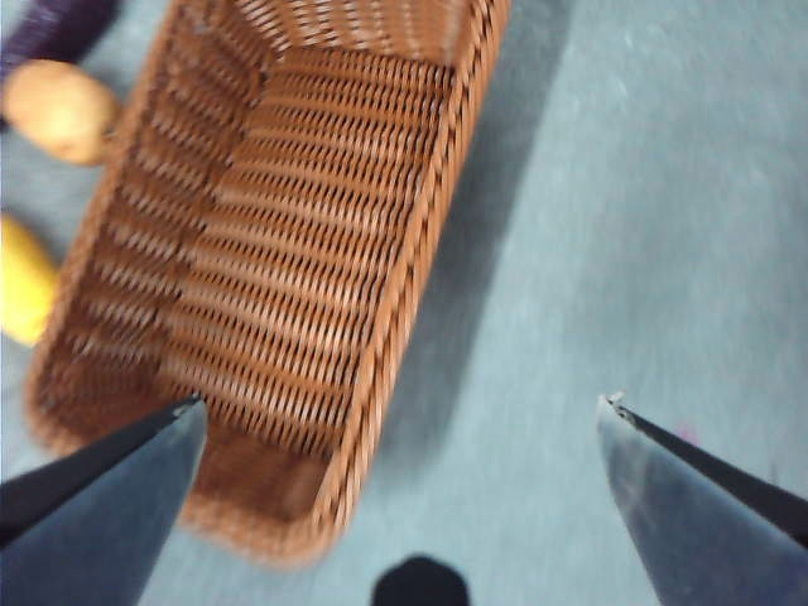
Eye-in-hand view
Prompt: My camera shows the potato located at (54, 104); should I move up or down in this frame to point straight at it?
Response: up

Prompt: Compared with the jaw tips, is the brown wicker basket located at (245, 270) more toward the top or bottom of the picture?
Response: top

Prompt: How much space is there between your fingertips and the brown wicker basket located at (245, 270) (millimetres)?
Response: 218mm

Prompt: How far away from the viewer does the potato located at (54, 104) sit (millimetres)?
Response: 338mm

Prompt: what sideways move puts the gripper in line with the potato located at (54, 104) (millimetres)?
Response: left 212mm

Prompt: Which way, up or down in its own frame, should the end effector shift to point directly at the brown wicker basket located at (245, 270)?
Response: down

